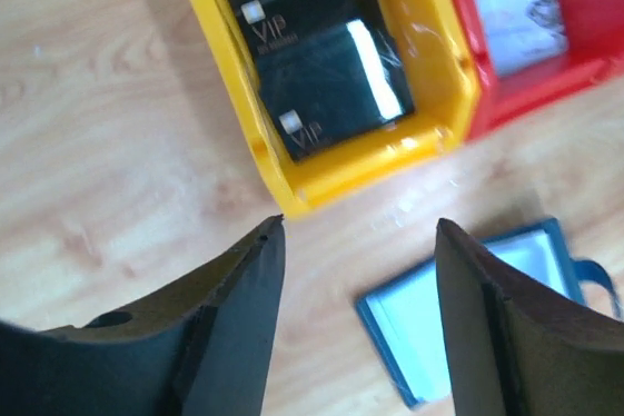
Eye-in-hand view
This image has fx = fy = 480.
To grasp the holder at (414, 337), the jaws have to slide right.
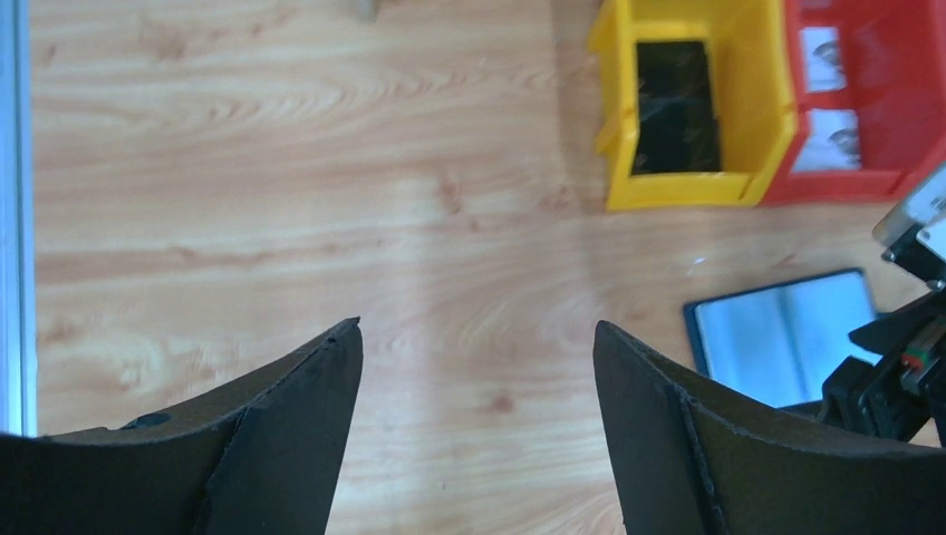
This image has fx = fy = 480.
To grasp the yellow bin at (759, 112), the jaws have to slide right.
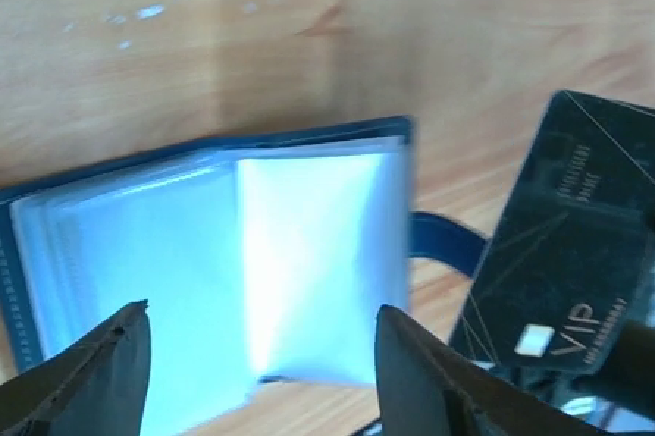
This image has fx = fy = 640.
To grasp the black credit card at (573, 238), the jaws have to slide right.
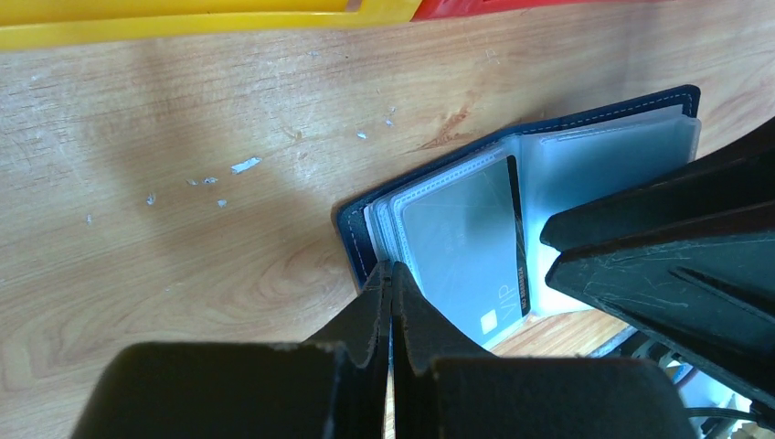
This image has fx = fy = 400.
To grasp the credit card at (457, 240), the jaws have to slide right.
